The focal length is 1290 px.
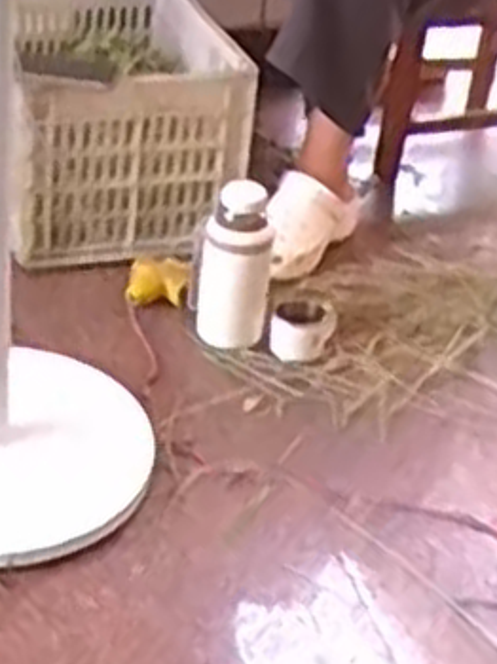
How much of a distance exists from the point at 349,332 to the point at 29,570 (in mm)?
626

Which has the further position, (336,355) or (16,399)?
(336,355)

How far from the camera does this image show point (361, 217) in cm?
218.2

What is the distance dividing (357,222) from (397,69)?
0.261 m

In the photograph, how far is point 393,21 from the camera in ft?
6.072

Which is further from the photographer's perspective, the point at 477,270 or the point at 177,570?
the point at 477,270

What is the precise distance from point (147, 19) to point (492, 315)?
0.834 meters

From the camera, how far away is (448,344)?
1.809 m

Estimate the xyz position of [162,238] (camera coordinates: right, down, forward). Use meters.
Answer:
(-0.130, -0.141, 1.939)

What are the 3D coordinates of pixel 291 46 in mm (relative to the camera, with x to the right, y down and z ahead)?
(60, -398, 1793)

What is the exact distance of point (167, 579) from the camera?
53.57 inches

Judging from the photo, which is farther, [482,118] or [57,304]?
[482,118]

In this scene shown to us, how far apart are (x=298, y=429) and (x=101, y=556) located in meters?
0.350

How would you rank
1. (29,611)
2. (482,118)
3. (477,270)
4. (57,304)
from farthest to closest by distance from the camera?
(482,118) → (477,270) → (57,304) → (29,611)

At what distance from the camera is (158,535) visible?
4.646 feet

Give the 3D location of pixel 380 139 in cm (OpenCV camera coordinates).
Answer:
(23.0, -33.9, 228.3)

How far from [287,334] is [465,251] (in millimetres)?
468

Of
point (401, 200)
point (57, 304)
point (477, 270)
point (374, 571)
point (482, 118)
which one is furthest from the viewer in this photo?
point (482, 118)

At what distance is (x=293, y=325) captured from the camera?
175.0cm

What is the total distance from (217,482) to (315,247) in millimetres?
552

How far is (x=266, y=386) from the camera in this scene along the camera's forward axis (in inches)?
65.79

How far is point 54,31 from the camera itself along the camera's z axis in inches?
82.34

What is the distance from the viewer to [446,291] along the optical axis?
1.938 m
